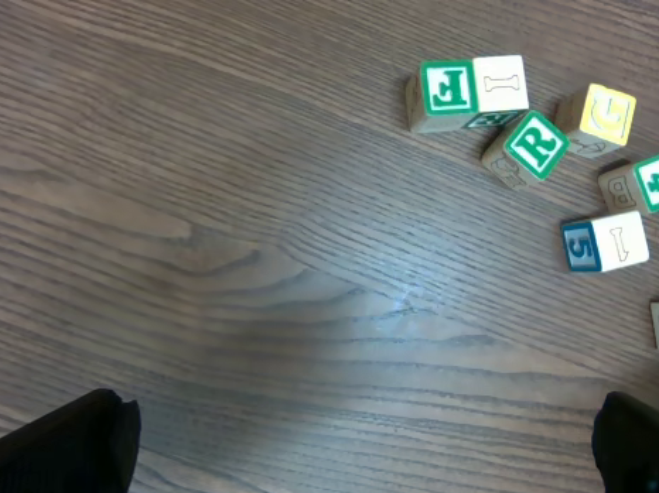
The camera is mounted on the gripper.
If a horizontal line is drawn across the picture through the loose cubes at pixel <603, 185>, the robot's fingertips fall below it.
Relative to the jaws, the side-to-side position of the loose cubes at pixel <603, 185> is 0.158 meters to the right.
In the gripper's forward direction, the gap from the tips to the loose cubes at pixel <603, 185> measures 0.205 meters.
